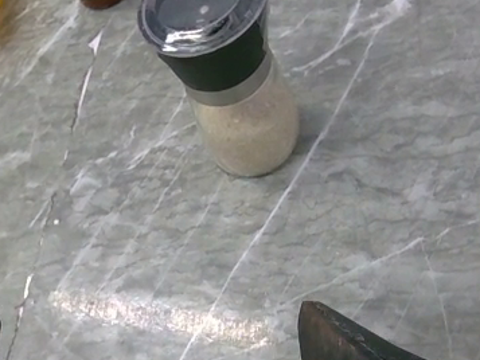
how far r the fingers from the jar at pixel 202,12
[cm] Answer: 15.7
